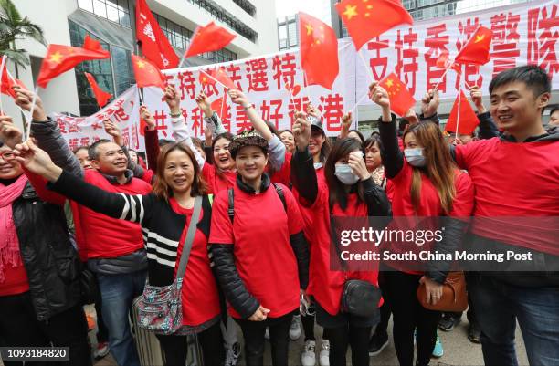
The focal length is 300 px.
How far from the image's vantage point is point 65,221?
2.10 meters

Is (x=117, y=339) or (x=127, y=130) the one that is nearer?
(x=117, y=339)

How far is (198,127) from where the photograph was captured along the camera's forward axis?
4.84m

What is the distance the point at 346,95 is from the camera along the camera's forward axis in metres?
4.18

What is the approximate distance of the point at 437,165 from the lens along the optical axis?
1951 mm

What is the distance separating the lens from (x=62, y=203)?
2020 mm

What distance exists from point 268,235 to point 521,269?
1.35 metres

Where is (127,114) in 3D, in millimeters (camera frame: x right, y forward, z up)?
(-2558, 4984, 1152)

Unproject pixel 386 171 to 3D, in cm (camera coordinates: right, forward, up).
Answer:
(75, 206, 8)

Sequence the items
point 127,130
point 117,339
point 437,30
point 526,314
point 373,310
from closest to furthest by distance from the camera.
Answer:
point 526,314, point 373,310, point 117,339, point 437,30, point 127,130

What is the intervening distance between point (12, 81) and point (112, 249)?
1.29 m

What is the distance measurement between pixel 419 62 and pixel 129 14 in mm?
17173

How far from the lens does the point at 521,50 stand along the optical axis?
3.62 metres

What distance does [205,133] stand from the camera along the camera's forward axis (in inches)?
137

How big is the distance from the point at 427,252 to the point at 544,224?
2.10ft

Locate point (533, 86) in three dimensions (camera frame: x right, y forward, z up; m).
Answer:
(1.30, 1.51, 0.49)

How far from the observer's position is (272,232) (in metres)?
1.83

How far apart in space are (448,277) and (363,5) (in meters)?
2.32

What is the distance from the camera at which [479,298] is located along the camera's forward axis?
5.89 ft

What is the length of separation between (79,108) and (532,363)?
662 inches

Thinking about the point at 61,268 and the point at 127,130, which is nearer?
the point at 61,268

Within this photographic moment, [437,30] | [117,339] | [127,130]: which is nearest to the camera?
[117,339]
